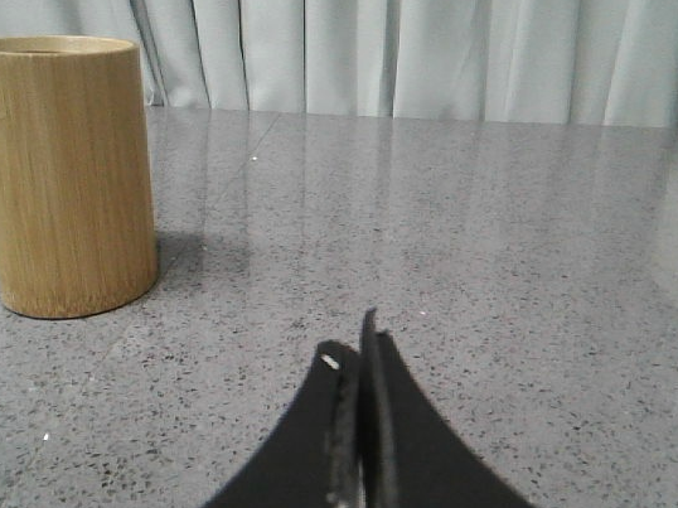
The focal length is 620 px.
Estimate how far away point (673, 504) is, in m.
0.215
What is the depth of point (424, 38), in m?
0.727
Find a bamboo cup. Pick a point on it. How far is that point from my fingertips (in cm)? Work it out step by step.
Where the fingertips would meet: pixel (360, 386), depth ≈ 11.7 cm
Bamboo cup: pixel (53, 101), depth ≈ 27.7 cm
Forward = object depth − fingertip depth = 27.7 − 11.7 = 16.0 cm
Right of the fingertips ≈ -13.2 cm
Down from the fingertips ≈ -8.3 cm
Distance = √(forward² + right² + down²) = √(16.0² + (-13.2)² + (-8.3)²) = 22.3 cm
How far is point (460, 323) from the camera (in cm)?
32.2
